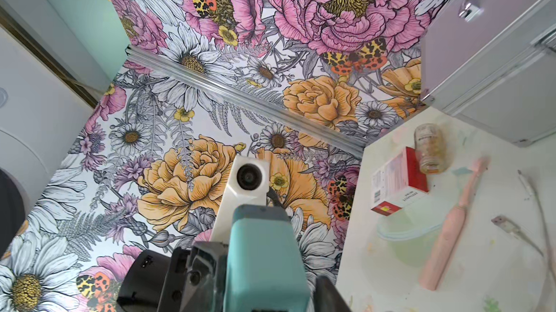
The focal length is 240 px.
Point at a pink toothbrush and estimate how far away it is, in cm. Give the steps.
Position in the image: (431, 274)
Opposite edges: (425, 288), (484, 158)
Span in pixels = √((484 - 425)² + (288 - 158)²) = 143 px
Real span ≈ 22.6 cm
Distance = focal length · real span / span in pixels = 240 · 22.6 / 143 = 37.9 cm
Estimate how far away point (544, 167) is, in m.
0.308
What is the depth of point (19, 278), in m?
0.671
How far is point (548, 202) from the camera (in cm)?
29.2
